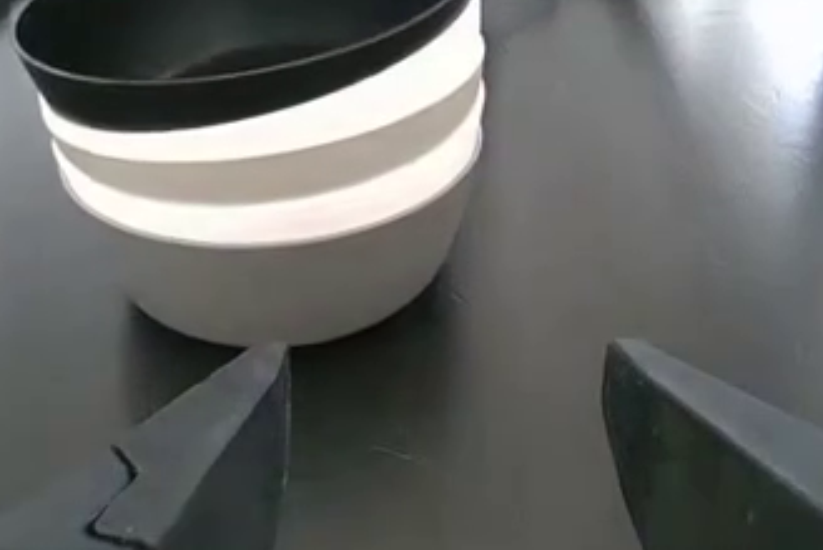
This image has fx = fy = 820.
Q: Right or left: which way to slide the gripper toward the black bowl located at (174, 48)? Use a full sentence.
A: For alignment with the black bowl located at (174, 48), the direction of travel is left.
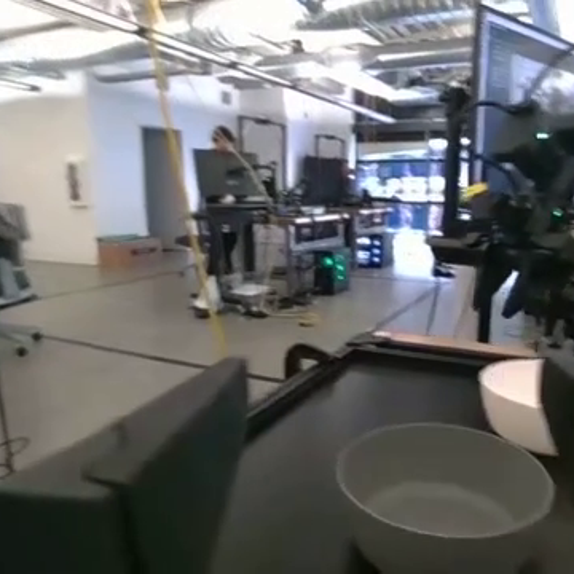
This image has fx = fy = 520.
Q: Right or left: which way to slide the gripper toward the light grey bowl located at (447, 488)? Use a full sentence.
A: For alignment with the light grey bowl located at (447, 488), the direction of travel is right.
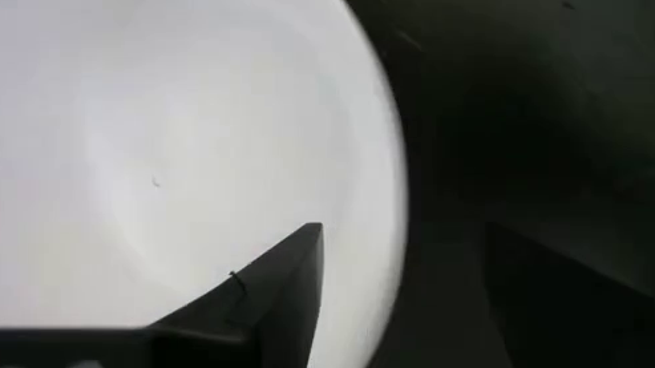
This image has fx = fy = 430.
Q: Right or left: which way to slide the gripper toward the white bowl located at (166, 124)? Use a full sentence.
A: For alignment with the white bowl located at (166, 124), the direction of travel is left.
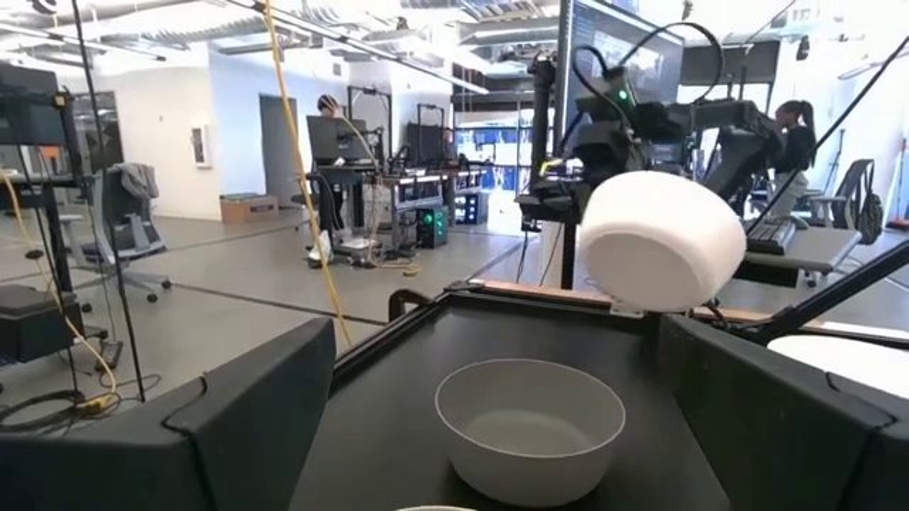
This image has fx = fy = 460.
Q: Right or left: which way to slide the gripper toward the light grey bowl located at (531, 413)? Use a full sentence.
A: For alignment with the light grey bowl located at (531, 413), the direction of travel is right.
